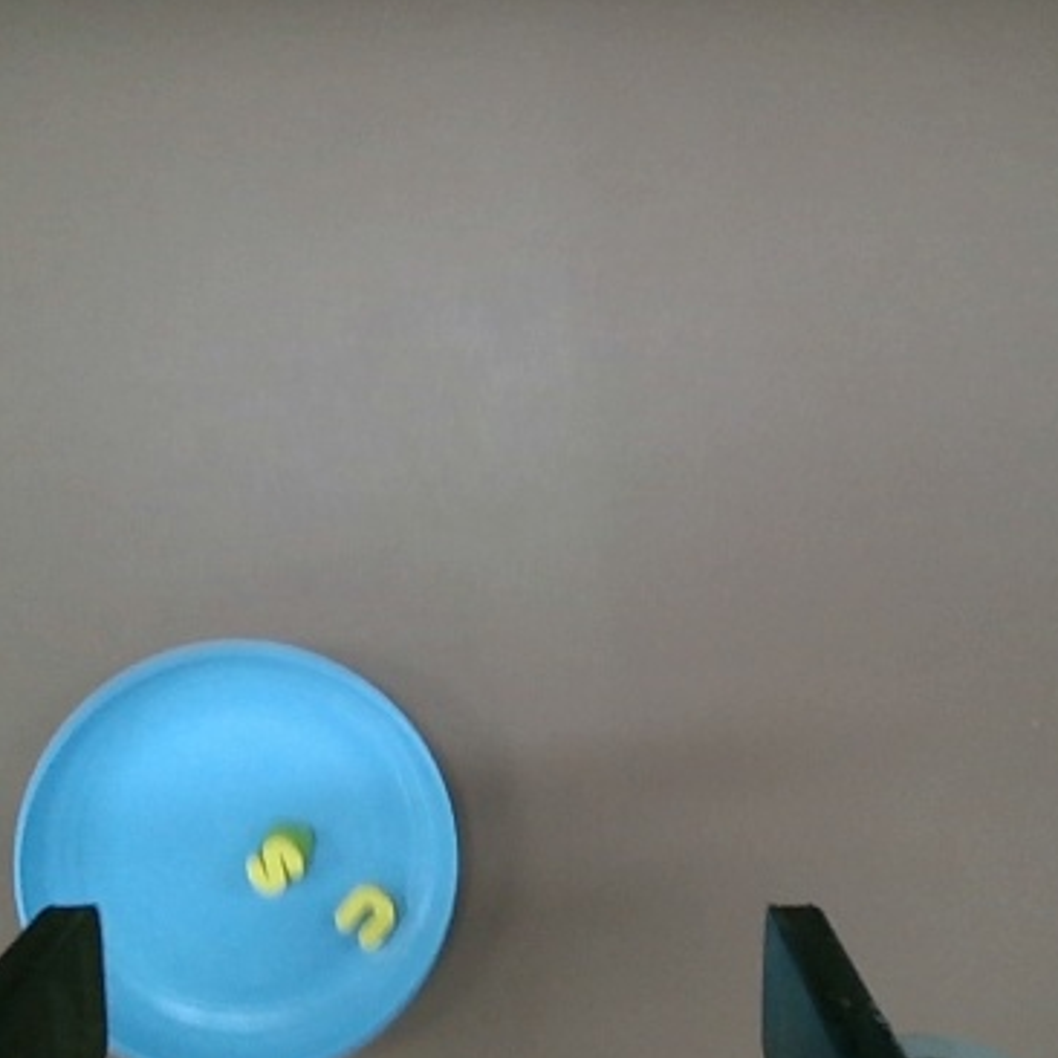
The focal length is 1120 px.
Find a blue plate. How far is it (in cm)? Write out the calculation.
Pixel: (215, 744)
Edges: (116, 676), (369, 1043)
Apparent size = sqrt((369 - 116)^2 + (1043 - 676)^2) = 446 px
Real size: about 20.2 cm
Distance from the camera = focal length * real size / apparent size = 1120 * 20.2 / 446 = 50.7 cm
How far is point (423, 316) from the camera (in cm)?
54.0
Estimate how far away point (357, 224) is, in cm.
53.9
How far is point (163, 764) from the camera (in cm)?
52.3
